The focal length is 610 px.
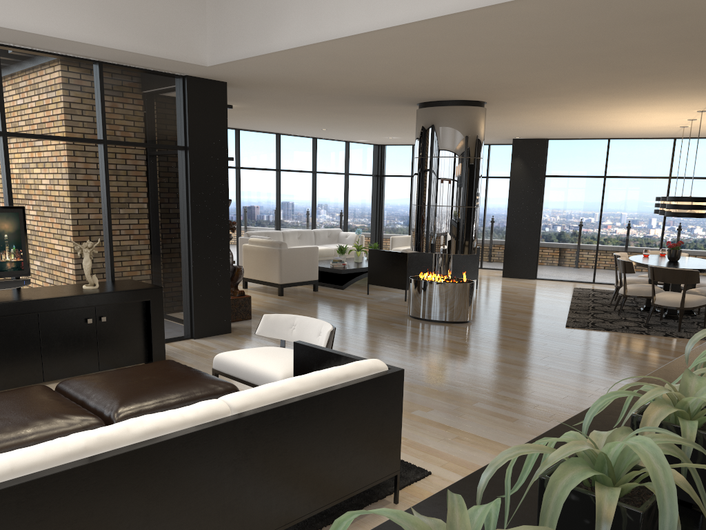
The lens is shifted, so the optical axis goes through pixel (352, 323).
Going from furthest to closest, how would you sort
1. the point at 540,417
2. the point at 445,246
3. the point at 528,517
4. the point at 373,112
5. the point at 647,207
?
the point at 647,207, the point at 373,112, the point at 445,246, the point at 540,417, the point at 528,517

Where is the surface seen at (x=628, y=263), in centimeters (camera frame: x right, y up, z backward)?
(378, 81, -835)

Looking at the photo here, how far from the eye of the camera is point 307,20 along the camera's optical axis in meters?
4.71

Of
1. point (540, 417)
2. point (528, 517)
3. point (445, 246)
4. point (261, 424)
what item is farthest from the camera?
point (445, 246)

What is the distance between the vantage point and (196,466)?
7.43 feet

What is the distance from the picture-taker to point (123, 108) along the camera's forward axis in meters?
5.83

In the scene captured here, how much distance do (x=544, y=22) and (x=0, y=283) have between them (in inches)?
176

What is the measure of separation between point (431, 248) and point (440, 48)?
3230mm

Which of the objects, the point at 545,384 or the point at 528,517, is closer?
the point at 528,517

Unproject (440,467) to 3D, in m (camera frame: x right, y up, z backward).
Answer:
(0.53, -0.88, -3.70)

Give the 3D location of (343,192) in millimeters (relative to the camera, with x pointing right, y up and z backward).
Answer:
(-224, 2922, -13642)

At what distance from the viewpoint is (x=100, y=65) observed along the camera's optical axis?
218 inches

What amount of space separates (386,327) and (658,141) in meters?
7.10

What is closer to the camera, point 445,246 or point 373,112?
point 445,246

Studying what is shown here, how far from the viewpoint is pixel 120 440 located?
2085mm

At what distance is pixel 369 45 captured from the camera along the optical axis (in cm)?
472

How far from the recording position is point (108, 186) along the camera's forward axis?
228 inches

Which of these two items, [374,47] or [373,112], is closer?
[374,47]

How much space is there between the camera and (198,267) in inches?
259

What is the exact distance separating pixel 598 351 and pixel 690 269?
2334 millimetres

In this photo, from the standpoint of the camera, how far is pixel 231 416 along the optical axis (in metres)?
2.39

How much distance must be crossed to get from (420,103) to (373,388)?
5.63 meters

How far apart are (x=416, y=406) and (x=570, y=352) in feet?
8.46
